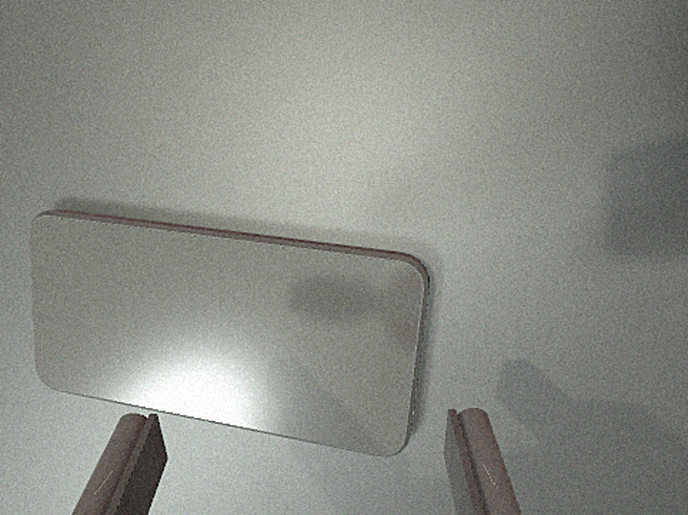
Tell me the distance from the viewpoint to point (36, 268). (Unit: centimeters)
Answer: 19.4 centimeters
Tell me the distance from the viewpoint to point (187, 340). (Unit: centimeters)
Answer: 18.7 centimeters
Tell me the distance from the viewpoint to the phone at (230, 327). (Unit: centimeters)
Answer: 18.2 centimeters
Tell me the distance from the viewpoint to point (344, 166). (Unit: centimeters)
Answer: 17.1 centimeters
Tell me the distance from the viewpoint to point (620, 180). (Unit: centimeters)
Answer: 15.5 centimeters
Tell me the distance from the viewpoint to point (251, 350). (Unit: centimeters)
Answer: 18.2 centimeters
